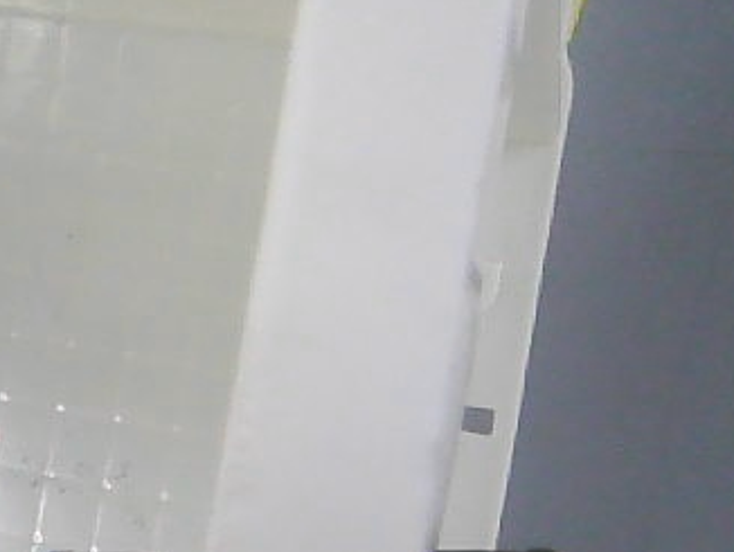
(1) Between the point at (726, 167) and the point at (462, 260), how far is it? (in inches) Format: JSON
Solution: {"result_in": 48.8}
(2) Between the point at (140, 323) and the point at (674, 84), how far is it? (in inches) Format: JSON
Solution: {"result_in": 42.5}
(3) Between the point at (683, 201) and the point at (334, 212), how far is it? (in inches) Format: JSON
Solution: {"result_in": 48.0}
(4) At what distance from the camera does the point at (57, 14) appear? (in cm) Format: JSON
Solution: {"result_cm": 32.8}
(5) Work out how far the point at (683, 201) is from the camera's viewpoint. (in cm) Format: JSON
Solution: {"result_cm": 126.9}
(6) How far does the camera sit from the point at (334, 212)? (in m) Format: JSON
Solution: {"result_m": 0.104}
